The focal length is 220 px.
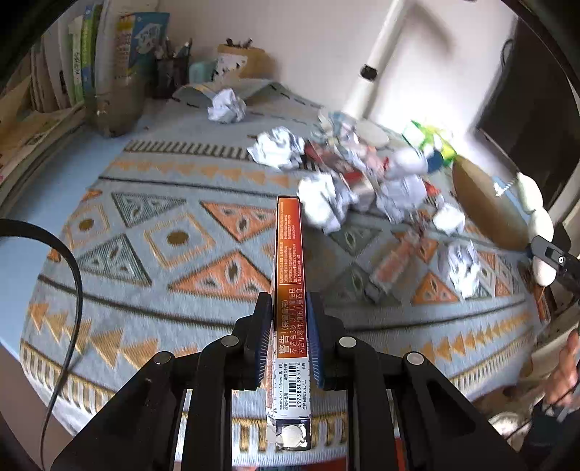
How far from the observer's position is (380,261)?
19.3 centimetres

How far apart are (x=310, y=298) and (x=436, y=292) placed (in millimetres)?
163

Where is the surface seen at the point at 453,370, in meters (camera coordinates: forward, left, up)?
(0.134, -0.151, -0.117)

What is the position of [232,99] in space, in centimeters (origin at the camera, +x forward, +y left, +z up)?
(25.9, 7.6, 19.9)

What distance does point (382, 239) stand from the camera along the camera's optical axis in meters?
0.21

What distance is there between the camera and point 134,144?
220 mm

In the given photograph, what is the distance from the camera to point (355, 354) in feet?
0.23

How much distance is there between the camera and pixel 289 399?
7.8cm

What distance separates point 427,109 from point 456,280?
485 millimetres

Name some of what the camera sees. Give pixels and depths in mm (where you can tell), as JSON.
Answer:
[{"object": "long orange box", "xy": [289, 253], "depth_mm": 136}, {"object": "brown woven basket", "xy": [486, 206]}, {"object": "black cable", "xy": [73, 268]}, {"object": "plush toy", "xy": [540, 217]}, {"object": "patterned tablecloth", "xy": [174, 275], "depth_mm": 139}]

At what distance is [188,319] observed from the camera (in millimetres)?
124

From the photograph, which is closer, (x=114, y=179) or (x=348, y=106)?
(x=114, y=179)

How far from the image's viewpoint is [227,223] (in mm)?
178

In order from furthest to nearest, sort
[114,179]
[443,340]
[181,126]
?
[181,126]
[114,179]
[443,340]

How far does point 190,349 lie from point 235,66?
0.43 metres

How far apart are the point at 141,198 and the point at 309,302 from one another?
17.4cm

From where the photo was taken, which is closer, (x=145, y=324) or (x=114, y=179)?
(x=145, y=324)

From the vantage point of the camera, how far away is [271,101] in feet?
1.28
